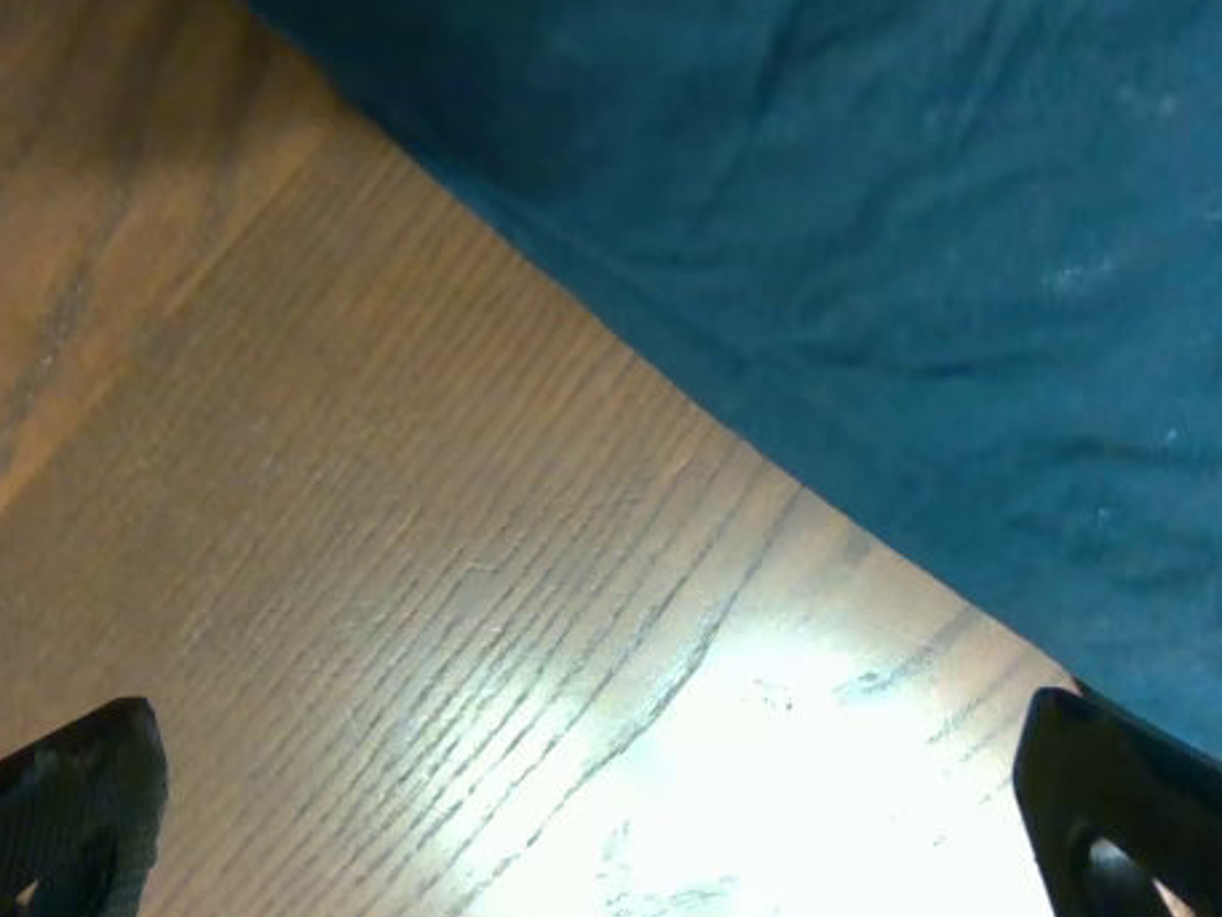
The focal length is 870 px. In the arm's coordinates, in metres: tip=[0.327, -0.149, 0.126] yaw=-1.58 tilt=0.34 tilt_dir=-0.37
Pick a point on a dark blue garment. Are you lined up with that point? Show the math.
Dark blue garment: at (998, 220)
Spot straight below the gripper: (521, 527)
Offset right in the picture ≈ 0.115 m
Offset up in the picture ≈ 0.078 m
Picture right, in the arm's axes = (cos(yaw), sin(yaw)) = (cos(-1.58), sin(-1.58)) = (-0.009, -1.000)
Picture up, in the arm's axes = (-sin(yaw), cos(yaw)) = (1.000, -0.009)
Move = offset right · picture right + offset up · picture up = 0.115 · (-0.009, -1.000) + 0.078 · (1.000, -0.009) = (0.077, -0.116) m
New position = tip + move = (0.327, -0.149) + (0.077, -0.116) = (0.404, -0.265) m
Distance to move = √(0.077² + (-0.116)²) = 0.139 m
Lined up (within 0.02 m)? 0.139 ≥ 0.02, so no
